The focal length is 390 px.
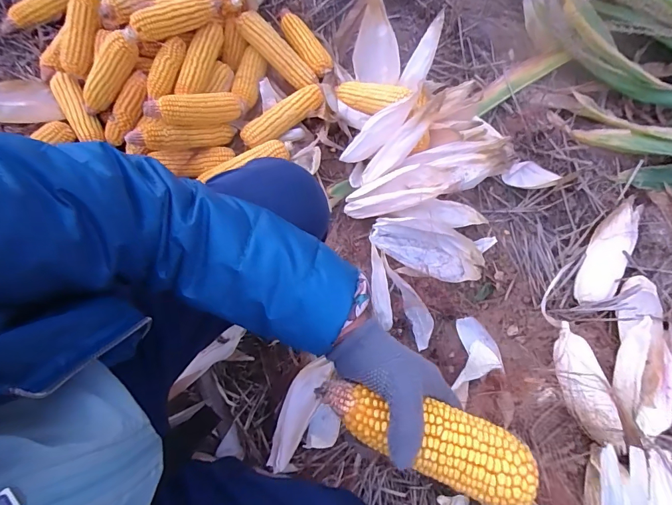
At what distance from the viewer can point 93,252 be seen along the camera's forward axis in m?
0.243

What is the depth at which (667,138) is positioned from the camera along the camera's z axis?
705 mm

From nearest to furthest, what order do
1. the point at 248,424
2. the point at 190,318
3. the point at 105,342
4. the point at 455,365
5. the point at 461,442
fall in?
1. the point at 105,342
2. the point at 461,442
3. the point at 190,318
4. the point at 248,424
5. the point at 455,365

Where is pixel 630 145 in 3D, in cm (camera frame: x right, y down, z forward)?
(55.0, -19.9, 72.8)

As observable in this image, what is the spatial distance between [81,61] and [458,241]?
0.884 m

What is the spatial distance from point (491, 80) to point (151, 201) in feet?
2.583

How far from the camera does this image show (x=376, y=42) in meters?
0.815

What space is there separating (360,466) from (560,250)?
54.3cm

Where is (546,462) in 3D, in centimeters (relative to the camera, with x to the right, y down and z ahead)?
(36.2, 36.2, 67.2)

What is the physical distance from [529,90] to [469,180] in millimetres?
250

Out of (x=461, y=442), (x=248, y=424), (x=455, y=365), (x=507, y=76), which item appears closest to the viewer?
(x=461, y=442)

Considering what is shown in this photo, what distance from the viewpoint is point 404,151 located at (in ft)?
2.406

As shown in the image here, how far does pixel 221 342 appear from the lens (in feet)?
2.290

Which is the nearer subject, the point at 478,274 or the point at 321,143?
the point at 478,274

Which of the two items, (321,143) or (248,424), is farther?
(321,143)

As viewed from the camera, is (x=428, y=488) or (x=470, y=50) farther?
(x=470, y=50)

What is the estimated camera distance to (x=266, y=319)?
316 millimetres

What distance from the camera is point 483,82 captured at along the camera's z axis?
837 millimetres

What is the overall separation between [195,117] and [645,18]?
873 millimetres

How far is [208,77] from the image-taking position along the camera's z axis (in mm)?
818

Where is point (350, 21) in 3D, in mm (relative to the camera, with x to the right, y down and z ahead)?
(33, -505, 855)

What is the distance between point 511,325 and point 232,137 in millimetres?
683

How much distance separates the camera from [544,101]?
80.1cm
